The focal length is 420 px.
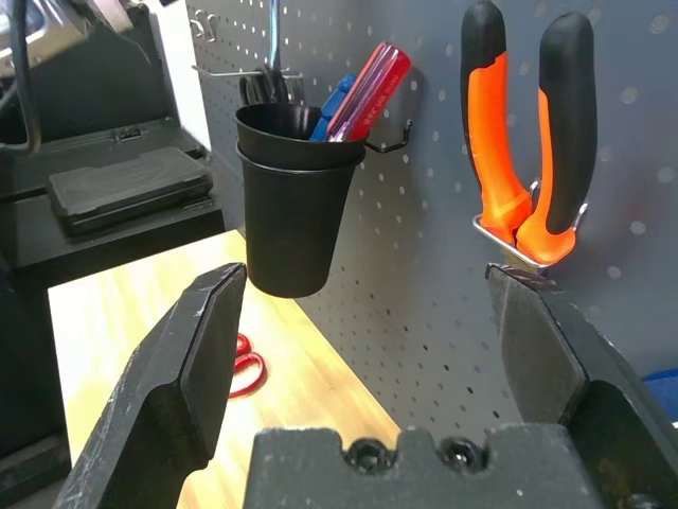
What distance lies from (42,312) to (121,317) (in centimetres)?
32.7

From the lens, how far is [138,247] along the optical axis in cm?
91.5

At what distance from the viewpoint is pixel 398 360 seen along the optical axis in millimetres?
375

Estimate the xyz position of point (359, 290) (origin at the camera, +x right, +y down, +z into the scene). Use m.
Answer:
(0.024, 0.037, 0.401)

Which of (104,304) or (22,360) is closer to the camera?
(104,304)

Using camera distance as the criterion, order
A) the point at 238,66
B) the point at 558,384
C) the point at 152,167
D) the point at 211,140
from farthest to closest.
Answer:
the point at 152,167, the point at 211,140, the point at 238,66, the point at 558,384

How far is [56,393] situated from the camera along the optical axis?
2.590 feet

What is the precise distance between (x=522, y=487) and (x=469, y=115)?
0.479 feet

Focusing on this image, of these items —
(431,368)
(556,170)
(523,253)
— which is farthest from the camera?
(431,368)

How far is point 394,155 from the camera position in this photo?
29.4 centimetres

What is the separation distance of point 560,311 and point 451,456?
4.9cm

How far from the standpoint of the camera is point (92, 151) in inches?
46.82

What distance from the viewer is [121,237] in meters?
0.887

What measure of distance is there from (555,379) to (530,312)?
0.018m

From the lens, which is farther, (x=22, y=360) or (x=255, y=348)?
(x=22, y=360)

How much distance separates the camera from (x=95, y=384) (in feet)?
1.502

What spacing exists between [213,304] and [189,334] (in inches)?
0.43

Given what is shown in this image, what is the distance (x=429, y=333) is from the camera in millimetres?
322

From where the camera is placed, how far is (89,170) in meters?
1.011

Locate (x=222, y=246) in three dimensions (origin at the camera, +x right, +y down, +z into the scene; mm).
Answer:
(-181, -8, 680)

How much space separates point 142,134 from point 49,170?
291 millimetres

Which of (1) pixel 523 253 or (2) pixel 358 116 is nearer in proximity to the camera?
(1) pixel 523 253

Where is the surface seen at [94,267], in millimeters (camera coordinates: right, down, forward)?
(-510, 35, 881)
